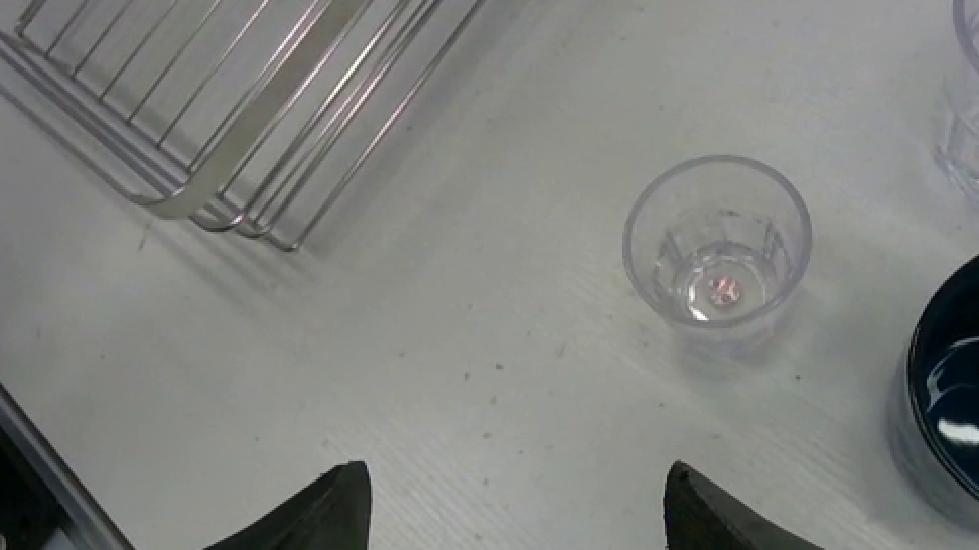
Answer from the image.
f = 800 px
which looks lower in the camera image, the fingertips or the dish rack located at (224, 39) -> the fingertips
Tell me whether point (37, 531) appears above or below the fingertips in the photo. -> below
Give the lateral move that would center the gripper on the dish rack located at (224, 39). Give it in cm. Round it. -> 17 to the left
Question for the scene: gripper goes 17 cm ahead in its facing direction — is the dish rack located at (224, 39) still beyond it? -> yes
